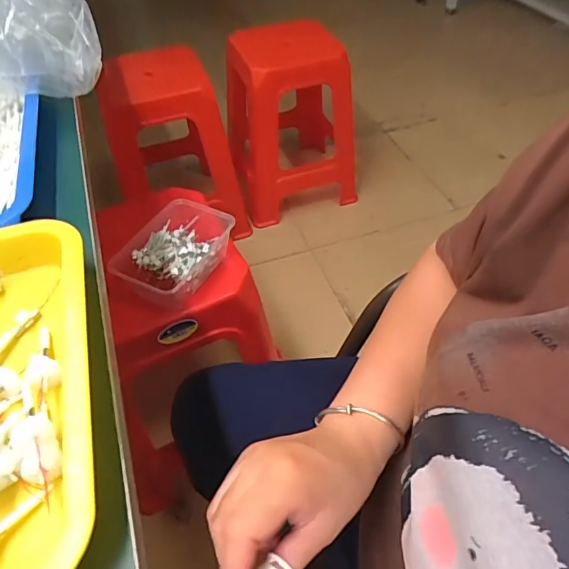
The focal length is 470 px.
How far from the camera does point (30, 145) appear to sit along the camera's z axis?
435mm

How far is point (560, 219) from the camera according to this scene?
24.7 centimetres

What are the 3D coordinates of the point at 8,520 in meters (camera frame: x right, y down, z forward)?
(-0.145, 0.124, 0.246)

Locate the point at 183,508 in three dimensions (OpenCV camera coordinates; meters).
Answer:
(-0.199, 0.441, 0.919)

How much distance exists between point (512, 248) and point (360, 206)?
3.989 ft

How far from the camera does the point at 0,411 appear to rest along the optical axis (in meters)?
0.27

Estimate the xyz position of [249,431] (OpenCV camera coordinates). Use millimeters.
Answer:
(-40, 166, 530)

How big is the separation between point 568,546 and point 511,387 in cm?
7.2

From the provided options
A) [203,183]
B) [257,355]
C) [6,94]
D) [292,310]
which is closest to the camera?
[6,94]

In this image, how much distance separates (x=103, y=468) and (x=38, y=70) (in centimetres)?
41.9

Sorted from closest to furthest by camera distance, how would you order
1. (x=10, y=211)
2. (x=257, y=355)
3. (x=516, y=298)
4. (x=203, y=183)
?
(x=516, y=298) < (x=10, y=211) < (x=257, y=355) < (x=203, y=183)

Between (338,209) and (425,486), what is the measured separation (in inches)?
47.24

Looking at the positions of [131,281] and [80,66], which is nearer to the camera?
[80,66]

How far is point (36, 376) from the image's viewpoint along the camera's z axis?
287mm

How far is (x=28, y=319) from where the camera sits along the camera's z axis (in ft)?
1.08

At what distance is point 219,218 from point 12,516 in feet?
1.76

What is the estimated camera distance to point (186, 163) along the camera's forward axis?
1.55 meters

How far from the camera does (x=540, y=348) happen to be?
242 millimetres

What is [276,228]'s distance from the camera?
4.601 feet

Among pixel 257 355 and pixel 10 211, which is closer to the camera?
pixel 10 211

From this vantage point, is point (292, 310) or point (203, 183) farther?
point (203, 183)

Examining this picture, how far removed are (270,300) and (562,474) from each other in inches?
42.75

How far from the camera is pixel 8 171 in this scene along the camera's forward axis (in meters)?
0.43
